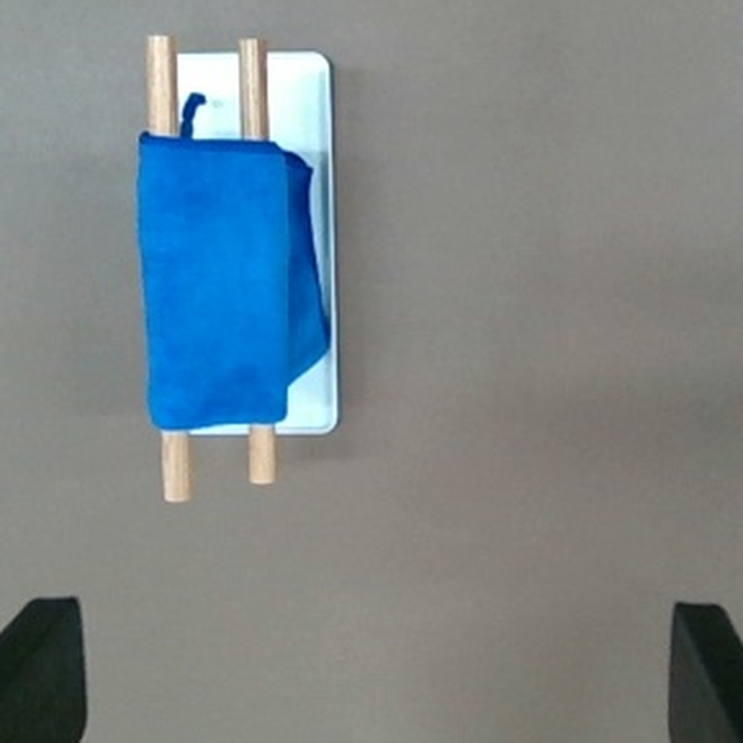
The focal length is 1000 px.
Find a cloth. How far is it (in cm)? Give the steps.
Position in the image: (222, 204)
Edge pixels: (222, 139), (243, 421)
Span in the image = √((243 - 222)² + (421 - 139)²) = 283 px
Real span ≈ 14.7 cm
Depth = focal length · real span / span in the image = 1000 · 14.7 / 283 = 51.9 cm
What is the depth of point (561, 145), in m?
0.630
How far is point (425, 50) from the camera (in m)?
0.623
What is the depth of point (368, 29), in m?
0.622
